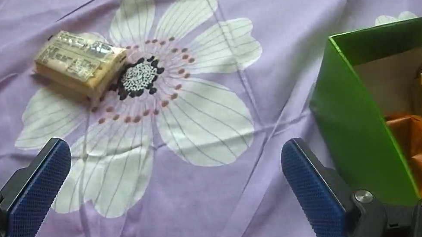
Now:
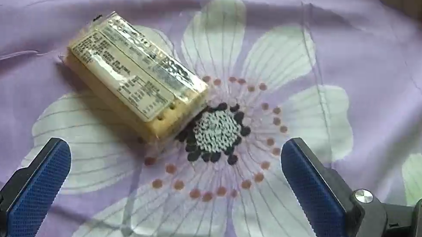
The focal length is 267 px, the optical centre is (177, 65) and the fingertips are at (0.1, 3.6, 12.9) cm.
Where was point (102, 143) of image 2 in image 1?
[64, 109]
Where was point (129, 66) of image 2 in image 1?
[71, 56]
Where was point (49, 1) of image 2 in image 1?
[19, 40]
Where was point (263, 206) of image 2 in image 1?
[182, 114]
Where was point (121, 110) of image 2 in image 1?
[71, 83]
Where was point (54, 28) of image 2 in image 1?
[25, 54]
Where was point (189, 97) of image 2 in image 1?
[111, 59]
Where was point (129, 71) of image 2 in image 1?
[72, 58]
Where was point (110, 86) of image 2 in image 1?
[60, 70]
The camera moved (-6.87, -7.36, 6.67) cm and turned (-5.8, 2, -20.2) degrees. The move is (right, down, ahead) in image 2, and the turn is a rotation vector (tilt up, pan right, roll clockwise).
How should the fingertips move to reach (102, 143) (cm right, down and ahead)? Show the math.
In image 1: (64, 109)
Lens distortion: significant, but it mostly cancels in the depth
Corrected for the turn = (64, 109) rotated by (5.8, -2, 20.2) degrees = (50, 39)
Disparity in y = 39 - 143 = -104 px
Pixels from centre = 39 - 65 = -26 px
Depth = (focal length · move down - pixels from centre · move ahead) / disparity = (267 · (-7.36) - (-26) · 6.67) / (-104) = (-1965.12 - (-173.42)) / (-104) = -1791.7 / (-104) = 17.2 cm
Right of the camera ≈ -5.1 cm
Down from the camera ≈ 5.4 cm
Offset = (right, down, depth) - fingertips = (-5.1, 5.4, 17.2) - (0.1, 3.6, 12.9) = (-5.2, 1.8, 4.3) cm
If I closed now, would that point be between the fingertips? no
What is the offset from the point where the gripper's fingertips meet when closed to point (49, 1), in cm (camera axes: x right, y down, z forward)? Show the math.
In image 1: (19, 40)
Lens distortion: too large to triangulate
Depth by eye ≈ 22.5 cm
Right of the camera ≈ -12.0 cm
Down from the camera ≈ -6.0 cm
Offset = (right, down, depth) - fingertips = (-12.0, -6.0, 22.5) - (0.1, 3.6, 12.9) = (-12.1, -9.6, 9.6) cm
If I closed now, would that point be between the fingertips? no
